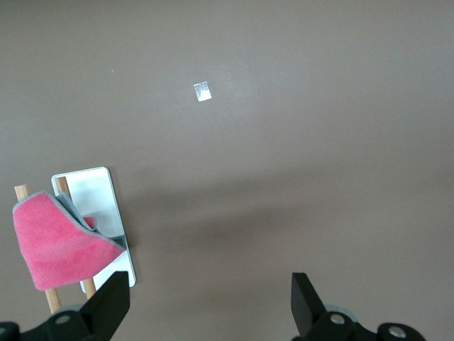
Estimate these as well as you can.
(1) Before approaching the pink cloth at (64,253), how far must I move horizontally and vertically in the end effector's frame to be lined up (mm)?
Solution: Left by 232 millimetres / down by 76 millimetres.
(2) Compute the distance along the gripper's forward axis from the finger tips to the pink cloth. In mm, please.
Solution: 230 millimetres.
